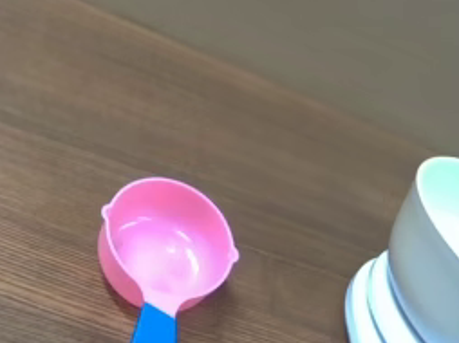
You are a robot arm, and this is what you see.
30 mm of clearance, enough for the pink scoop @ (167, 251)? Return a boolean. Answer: false
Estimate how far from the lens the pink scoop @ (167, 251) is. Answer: around 342 mm
